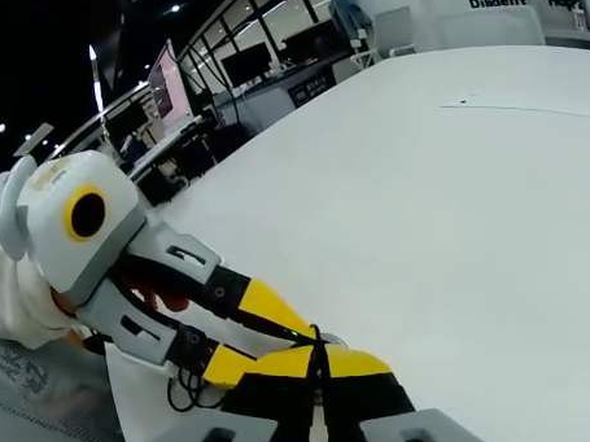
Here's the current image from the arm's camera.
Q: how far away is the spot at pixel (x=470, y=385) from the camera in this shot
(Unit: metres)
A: It's roughly 0.097 metres from the lens.
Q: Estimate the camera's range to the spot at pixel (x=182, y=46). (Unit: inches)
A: It's roughly 175.3 inches from the lens.
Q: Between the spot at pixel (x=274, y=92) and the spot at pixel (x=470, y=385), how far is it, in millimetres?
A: My estimate is 2238 millimetres.
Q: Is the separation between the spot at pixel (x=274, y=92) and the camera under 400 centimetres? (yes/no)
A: Yes.
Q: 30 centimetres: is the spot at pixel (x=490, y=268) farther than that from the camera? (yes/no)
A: No.
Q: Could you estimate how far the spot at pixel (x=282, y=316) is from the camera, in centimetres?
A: About 14.0 centimetres.
